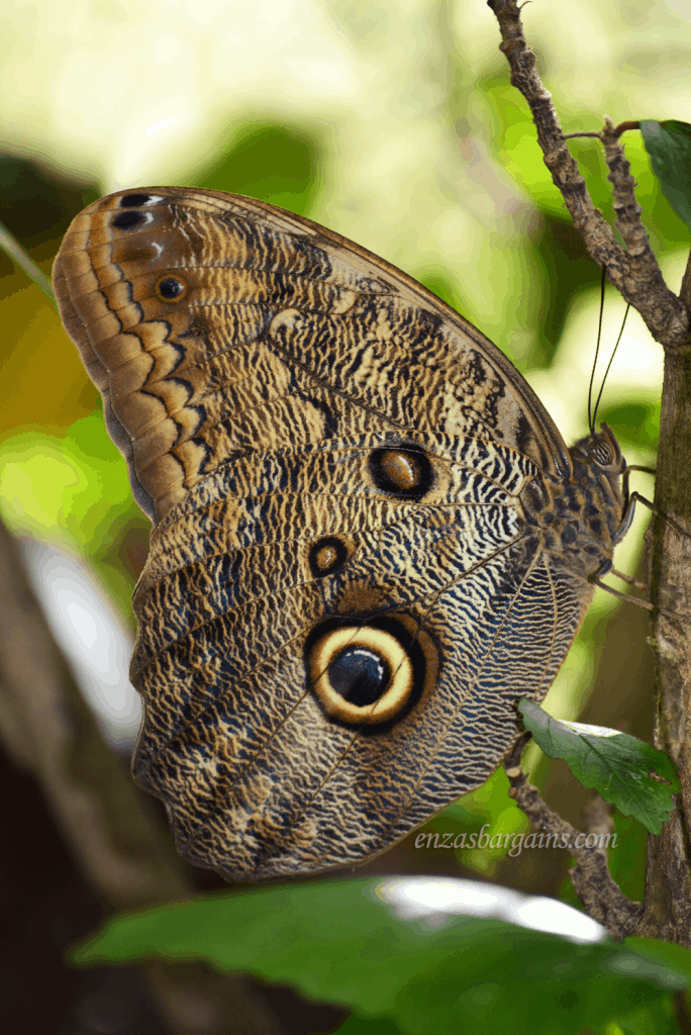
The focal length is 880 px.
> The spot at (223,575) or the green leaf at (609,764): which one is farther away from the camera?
spot at (223,575)
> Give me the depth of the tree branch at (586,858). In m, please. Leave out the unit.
0.115
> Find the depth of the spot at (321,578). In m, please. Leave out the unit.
0.138
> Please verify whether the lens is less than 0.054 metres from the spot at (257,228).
Nope.
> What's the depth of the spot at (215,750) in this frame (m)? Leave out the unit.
0.140
